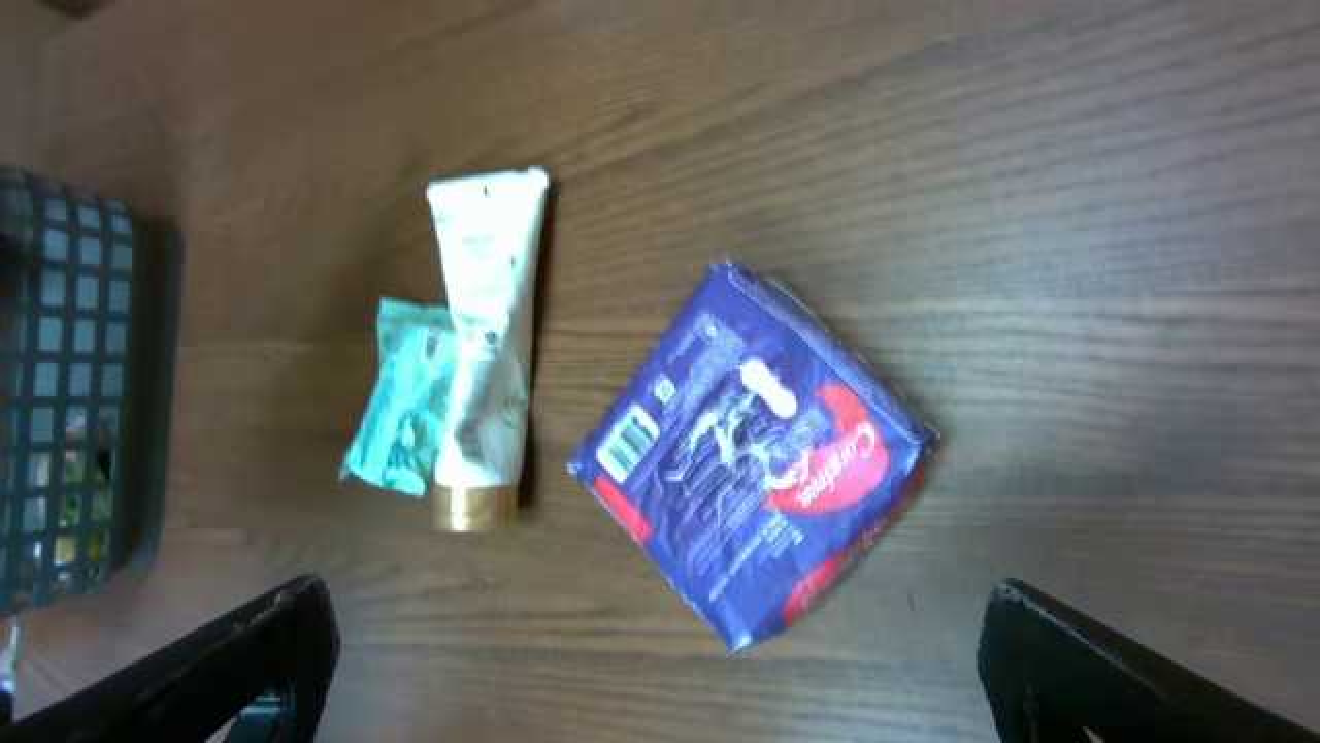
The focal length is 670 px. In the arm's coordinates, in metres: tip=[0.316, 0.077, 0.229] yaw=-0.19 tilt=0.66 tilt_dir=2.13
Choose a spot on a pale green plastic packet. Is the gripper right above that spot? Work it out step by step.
Pale green plastic packet: pixel (392, 455)
Going straight down, the gripper lands at: (878, 475)
Error right in the picture ≈ -0.289 m
Error up in the picture ≈ -0.009 m, ignoring height (the point only appears above the landing spot because of the viewpoint)
Picture right, in the arm's axes = (cos(yaw), sin(yaw)) = (cos(-0.19), sin(-0.19)) = (0.982, -0.189)
Picture up, in the arm's axes = (-sin(yaw), cos(yaw)) = (0.189, 0.982)
Move = error right · picture right + error up · picture up = -0.289 · (0.982, -0.189) + (-0.009) · (0.189, 0.982) = (-0.285, 0.046) m
New position = tip + move = (0.316, 0.077) + (-0.285, 0.046) = (0.031, 0.123) m
Distance to move = √((-0.285)² + 0.046²) = 0.289 m
Lined up (within 0.02 m)? 0.289 ≥ 0.02, so no
